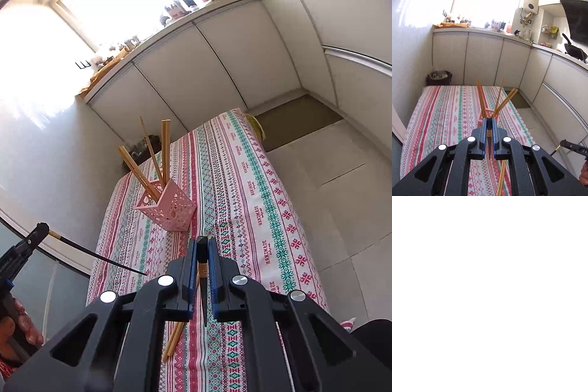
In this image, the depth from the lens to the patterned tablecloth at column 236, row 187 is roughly 38.3 centimeters.
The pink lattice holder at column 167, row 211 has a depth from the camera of 34.8 centimeters.
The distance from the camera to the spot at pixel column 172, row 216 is 36.1 centimeters.
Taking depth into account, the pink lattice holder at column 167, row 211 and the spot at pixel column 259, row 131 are 53.9 centimeters apart.
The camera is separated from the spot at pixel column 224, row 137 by 52.5 centimeters.
